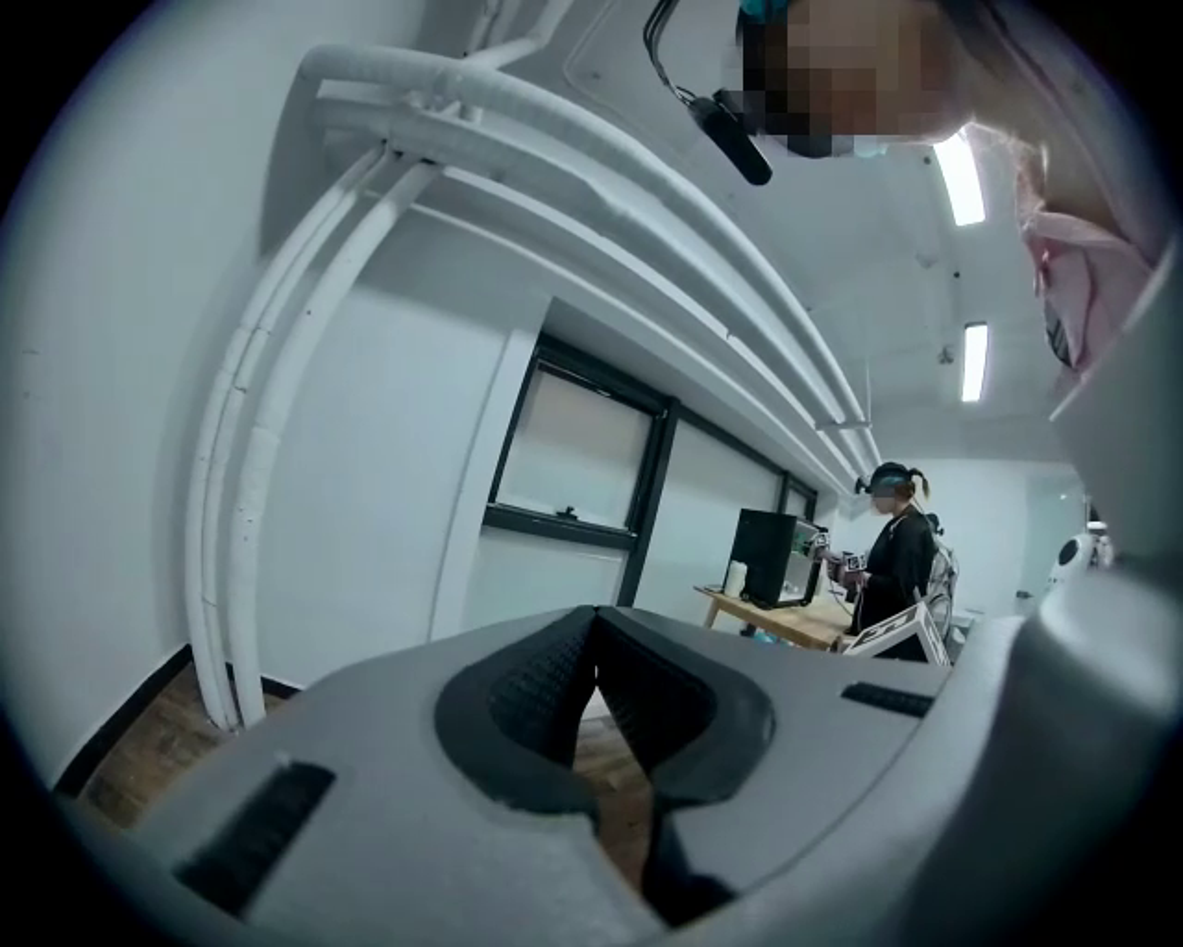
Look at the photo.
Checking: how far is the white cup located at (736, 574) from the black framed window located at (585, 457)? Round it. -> 101 cm.
